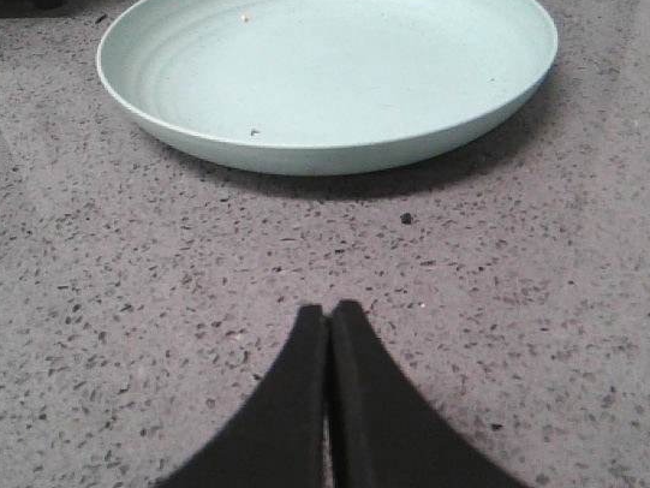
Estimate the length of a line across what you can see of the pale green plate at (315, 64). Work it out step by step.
Physical span ≈ 18.0 cm
Opposite edges: (100, 75), (555, 53)
Apparent span = √((555 − 100)² + (75 − 53)²) = 456 px
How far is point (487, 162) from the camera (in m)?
0.225
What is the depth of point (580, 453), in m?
0.137
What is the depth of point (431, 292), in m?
0.176
